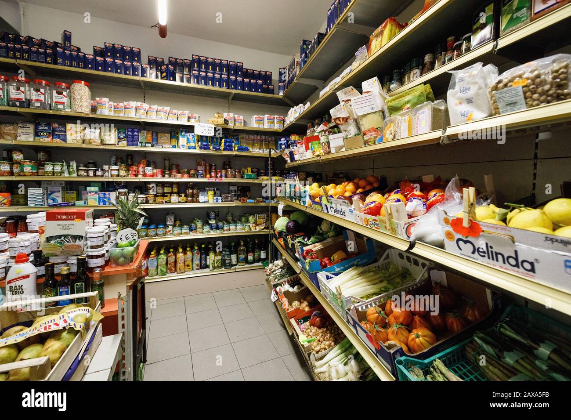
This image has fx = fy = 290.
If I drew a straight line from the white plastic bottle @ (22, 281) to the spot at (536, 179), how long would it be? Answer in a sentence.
The white plastic bottle @ (22, 281) and the spot at (536, 179) are 2.020 metres apart.

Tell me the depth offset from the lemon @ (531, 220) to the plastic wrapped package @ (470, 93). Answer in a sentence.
Behind the lemon @ (531, 220), at a greater camera distance, sits the plastic wrapped package @ (470, 93), by 0.114 metres.

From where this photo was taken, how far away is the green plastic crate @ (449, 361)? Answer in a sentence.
The distance between the camera and the green plastic crate @ (449, 361) comes out to 0.985 metres.

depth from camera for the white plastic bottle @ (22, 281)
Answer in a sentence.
The distance between the camera and the white plastic bottle @ (22, 281) comes out to 1.163 metres.

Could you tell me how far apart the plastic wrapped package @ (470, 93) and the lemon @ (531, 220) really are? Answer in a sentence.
A string stretched from the plastic wrapped package @ (470, 93) to the lemon @ (531, 220) would measure 0.389 metres.

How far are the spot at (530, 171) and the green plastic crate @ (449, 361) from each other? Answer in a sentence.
The Euclidean distance from the spot at (530, 171) to the green plastic crate @ (449, 361) measures 0.741 metres.

